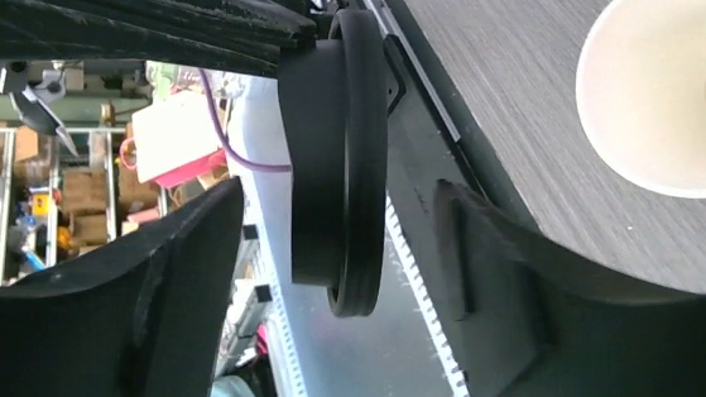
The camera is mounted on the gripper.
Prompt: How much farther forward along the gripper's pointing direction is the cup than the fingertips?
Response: ~87 millimetres

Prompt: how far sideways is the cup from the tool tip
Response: right by 151 millimetres

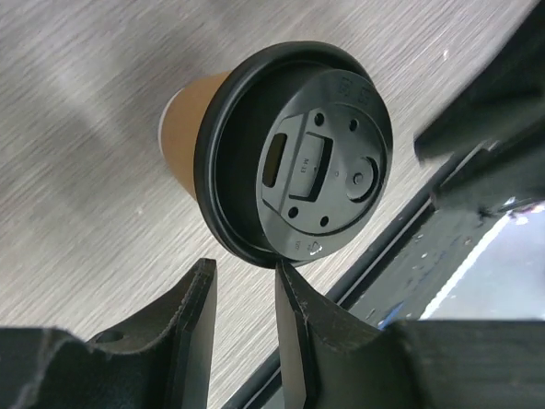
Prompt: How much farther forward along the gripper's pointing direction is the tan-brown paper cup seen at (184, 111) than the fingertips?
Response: ~65 millimetres

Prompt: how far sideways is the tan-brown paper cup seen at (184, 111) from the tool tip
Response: left by 27 millimetres

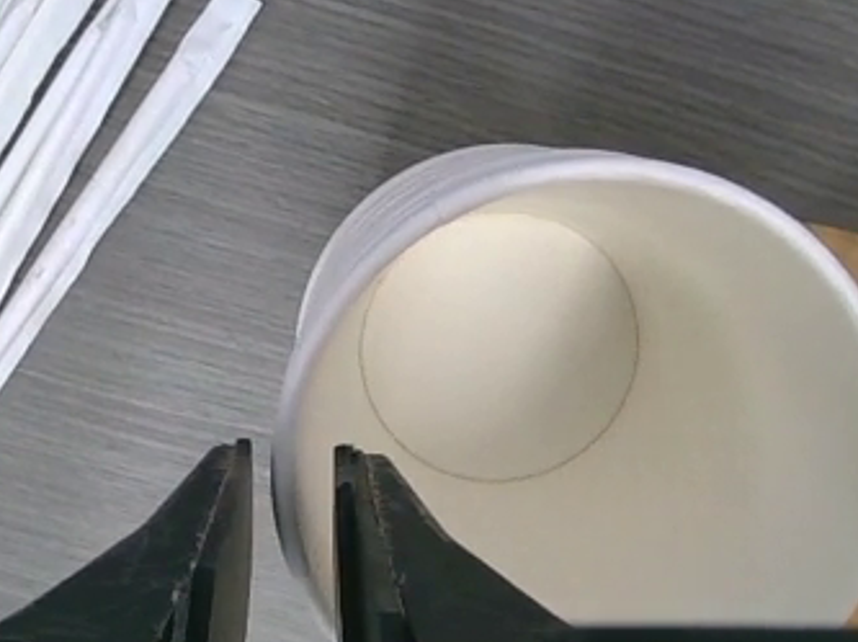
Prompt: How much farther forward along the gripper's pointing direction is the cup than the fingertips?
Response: ~48 millimetres

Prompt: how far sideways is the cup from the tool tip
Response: right by 64 millimetres

